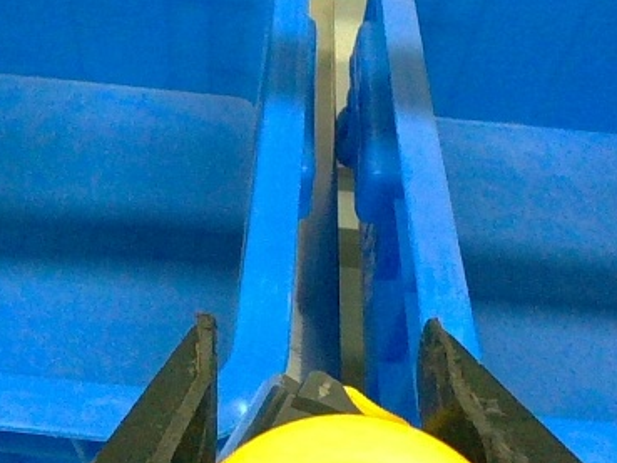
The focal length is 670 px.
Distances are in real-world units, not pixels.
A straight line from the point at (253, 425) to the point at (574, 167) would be 43.5 centimeters long.
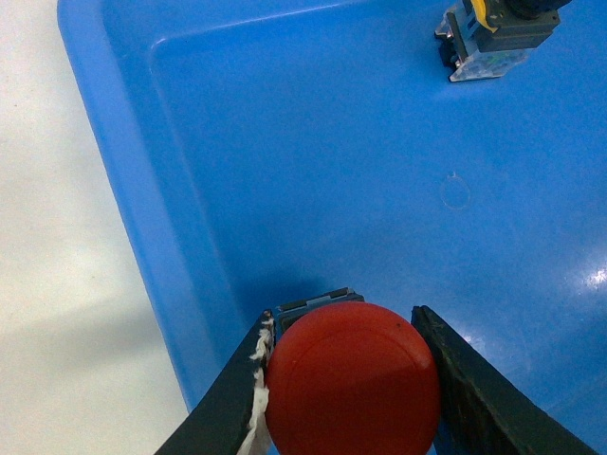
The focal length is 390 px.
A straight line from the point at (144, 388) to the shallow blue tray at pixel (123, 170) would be 7.9 centimeters long.
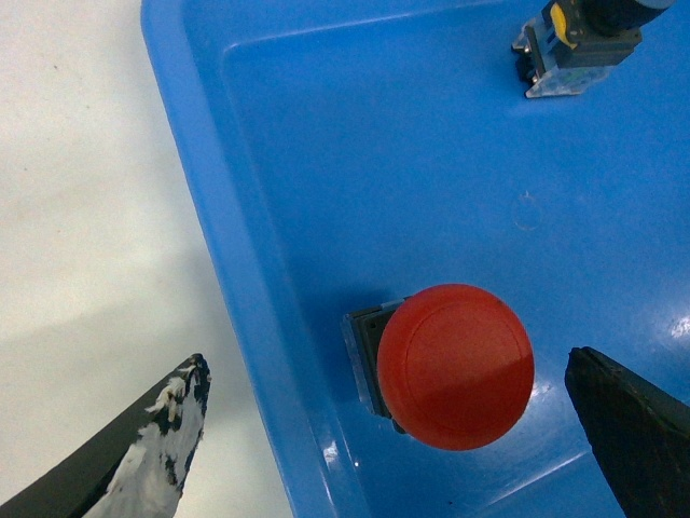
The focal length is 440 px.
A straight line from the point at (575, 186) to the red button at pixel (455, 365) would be 14.8 centimeters long.
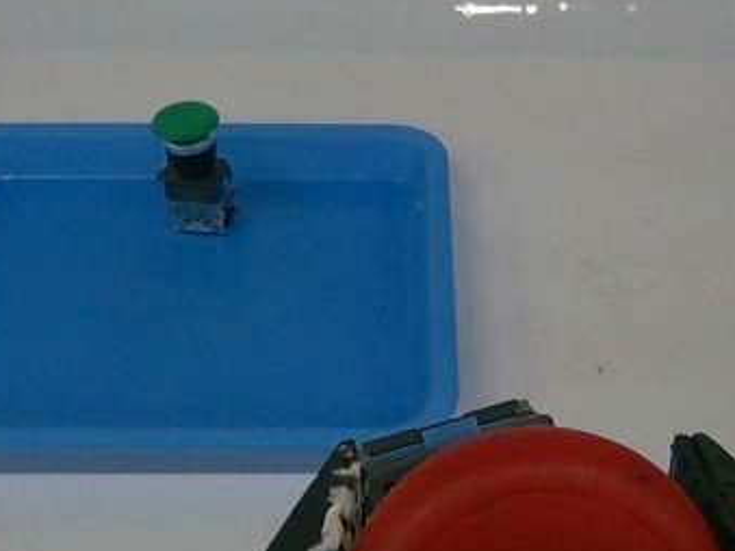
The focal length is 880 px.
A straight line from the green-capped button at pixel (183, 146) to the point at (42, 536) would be 21.2 centimeters long.
